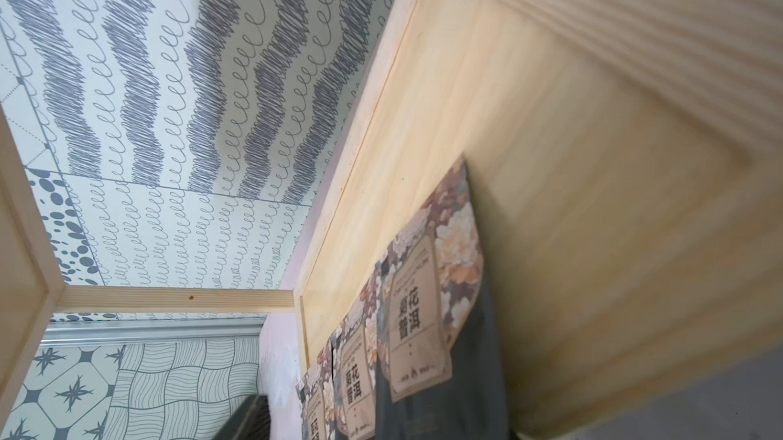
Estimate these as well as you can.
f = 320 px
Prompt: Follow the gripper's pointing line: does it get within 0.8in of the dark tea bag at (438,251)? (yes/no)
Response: no

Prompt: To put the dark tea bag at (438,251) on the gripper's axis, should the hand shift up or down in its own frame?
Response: up

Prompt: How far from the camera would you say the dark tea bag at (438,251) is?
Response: 4.0in

